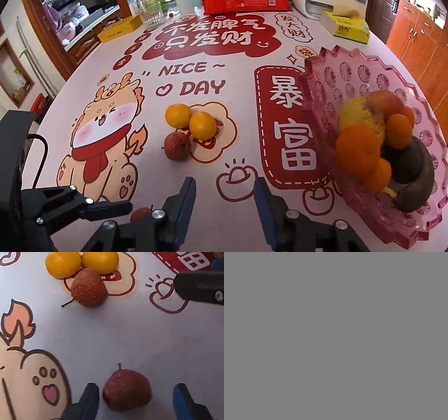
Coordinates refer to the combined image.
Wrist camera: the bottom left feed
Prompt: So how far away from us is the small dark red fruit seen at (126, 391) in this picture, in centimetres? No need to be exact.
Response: Approx. 12 centimetres.

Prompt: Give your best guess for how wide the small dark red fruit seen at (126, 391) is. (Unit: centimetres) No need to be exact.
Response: Approx. 3 centimetres.

